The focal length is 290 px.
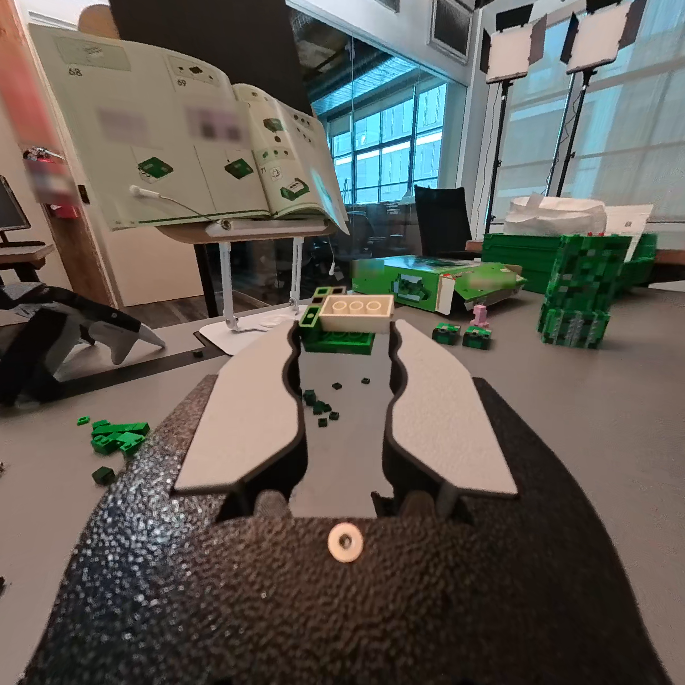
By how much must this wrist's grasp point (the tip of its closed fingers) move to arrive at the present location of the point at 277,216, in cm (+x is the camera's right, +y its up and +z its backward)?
(-9.3, 17.0, -26.2)

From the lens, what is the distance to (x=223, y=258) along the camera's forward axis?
415mm

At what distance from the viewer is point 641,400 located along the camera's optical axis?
0.928 feet

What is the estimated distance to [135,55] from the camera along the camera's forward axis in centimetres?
29.4

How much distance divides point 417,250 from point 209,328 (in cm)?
395.2

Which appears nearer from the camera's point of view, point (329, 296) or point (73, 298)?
point (329, 296)

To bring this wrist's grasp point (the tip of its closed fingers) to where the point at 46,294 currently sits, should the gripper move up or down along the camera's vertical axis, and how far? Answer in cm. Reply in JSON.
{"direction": "up", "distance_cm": 4.1}

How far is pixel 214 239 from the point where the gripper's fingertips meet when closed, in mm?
298

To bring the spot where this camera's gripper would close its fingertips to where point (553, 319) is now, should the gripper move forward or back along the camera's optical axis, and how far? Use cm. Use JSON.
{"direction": "forward", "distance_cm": 25.9}

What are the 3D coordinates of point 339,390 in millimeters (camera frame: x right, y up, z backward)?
(-3, -52, -312)

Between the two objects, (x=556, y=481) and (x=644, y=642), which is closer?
(x=644, y=642)

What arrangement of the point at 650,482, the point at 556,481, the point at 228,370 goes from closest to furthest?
the point at 556,481 < the point at 228,370 < the point at 650,482

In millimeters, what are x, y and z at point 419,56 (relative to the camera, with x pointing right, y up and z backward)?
(820, 3031, -3050)

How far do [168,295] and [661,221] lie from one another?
5.42m

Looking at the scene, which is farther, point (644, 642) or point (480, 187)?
point (480, 187)

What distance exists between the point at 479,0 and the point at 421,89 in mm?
1075

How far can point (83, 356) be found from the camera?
399mm

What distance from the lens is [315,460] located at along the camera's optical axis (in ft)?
0.72

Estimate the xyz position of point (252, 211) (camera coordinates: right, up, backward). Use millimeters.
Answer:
(-116, 169, -372)

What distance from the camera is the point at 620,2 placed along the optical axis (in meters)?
1.44

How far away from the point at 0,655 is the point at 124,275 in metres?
3.83

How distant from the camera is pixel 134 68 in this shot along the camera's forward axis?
29.4 cm

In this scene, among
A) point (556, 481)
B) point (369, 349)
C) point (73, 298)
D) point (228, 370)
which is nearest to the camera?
point (556, 481)

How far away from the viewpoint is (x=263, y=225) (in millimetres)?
395

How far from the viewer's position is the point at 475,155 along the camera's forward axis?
3.92 metres

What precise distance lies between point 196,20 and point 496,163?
75.52 inches

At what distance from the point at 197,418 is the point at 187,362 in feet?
1.13
